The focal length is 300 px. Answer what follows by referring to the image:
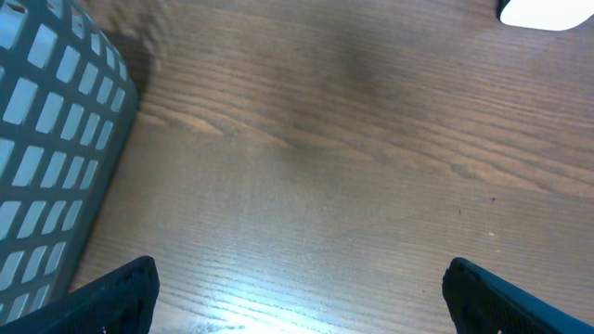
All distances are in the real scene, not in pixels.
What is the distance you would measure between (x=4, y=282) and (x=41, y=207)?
5.3 centimetres

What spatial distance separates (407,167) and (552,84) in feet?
0.63

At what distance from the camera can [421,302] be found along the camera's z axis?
0.30 metres

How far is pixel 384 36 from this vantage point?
0.34 meters

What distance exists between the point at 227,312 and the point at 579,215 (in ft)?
1.24

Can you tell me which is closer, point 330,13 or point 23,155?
point 23,155

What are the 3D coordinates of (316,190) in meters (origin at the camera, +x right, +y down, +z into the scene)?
(0.017, 0.024, 0.317)

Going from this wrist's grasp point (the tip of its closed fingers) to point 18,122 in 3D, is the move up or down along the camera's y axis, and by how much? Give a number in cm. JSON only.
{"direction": "up", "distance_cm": 6.1}

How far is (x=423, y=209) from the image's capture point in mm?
314

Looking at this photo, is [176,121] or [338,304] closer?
[338,304]

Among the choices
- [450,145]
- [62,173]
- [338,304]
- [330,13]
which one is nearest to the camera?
[62,173]

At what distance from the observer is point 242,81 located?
13.14 inches

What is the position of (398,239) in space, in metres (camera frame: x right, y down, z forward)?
(0.101, 0.074, 0.309)

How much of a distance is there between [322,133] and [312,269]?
0.14 m

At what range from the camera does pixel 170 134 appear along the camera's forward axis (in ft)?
1.06

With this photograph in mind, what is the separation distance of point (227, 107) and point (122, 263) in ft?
0.64

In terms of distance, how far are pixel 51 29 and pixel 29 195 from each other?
0.11 m

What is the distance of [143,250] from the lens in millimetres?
307

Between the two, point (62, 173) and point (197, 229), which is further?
point (197, 229)

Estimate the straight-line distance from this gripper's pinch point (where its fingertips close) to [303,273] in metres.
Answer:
0.22

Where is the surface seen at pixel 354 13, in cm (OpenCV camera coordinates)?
(6.2, -17.9, 34.6)

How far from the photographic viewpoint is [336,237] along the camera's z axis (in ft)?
1.02

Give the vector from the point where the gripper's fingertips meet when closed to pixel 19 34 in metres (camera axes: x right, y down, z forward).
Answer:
(-0.151, -0.106, 0.067)

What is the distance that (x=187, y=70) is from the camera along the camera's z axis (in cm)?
33.5

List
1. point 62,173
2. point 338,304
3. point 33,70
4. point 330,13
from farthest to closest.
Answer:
point 330,13, point 338,304, point 62,173, point 33,70

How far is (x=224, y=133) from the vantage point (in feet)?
1.07

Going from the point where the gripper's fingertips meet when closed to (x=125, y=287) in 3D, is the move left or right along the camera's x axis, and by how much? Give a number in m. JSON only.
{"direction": "left", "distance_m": 0.047}
